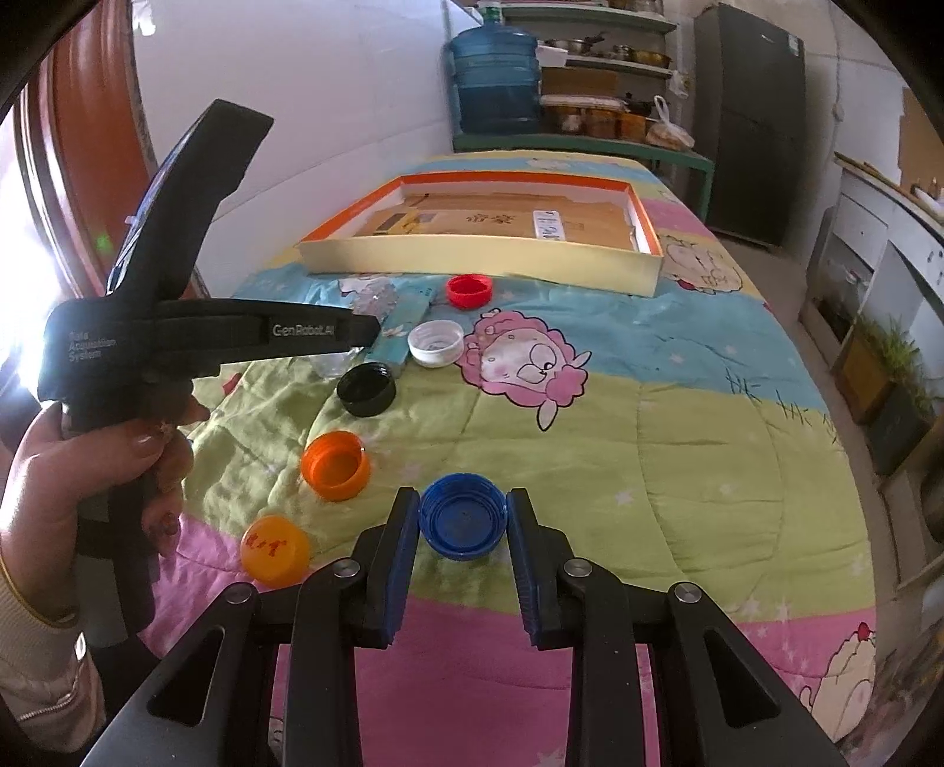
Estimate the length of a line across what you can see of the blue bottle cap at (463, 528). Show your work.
Real size ≈ 3.0 cm
Opposite edges: (463, 473), (463, 560)
Apparent size = 560 − 473 = 87 px
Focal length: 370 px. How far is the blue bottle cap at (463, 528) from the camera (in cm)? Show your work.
Depth = focal length × real size ÷ apparent size = 370 × 3.0 ÷ 87 = 12.8 cm
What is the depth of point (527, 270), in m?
0.245
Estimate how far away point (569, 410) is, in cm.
16.9
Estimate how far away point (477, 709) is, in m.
0.087
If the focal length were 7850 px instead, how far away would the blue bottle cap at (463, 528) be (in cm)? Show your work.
Depth = focal length × real size ÷ apparent size = 7850 × 3.0 ÷ 87 = 270.7 cm
